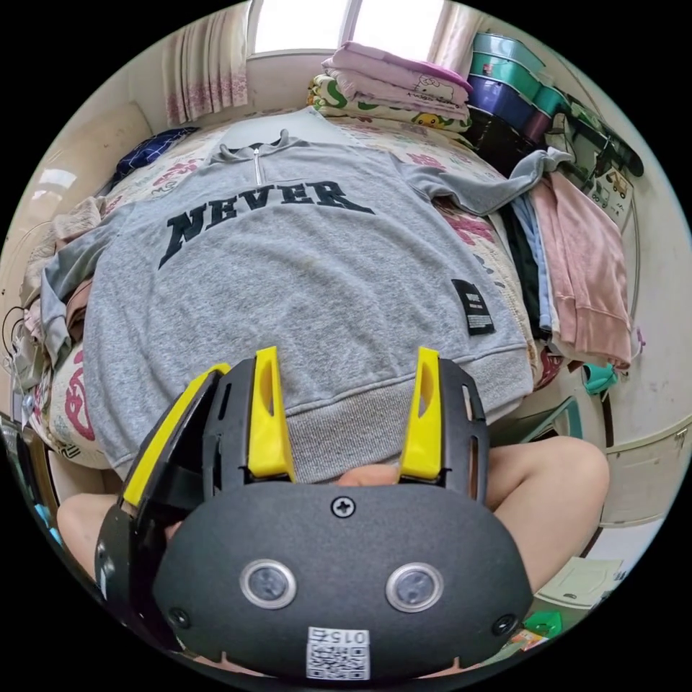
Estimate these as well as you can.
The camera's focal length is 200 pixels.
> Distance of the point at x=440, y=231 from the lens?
approx. 0.334 m
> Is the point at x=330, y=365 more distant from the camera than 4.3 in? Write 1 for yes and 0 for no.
1
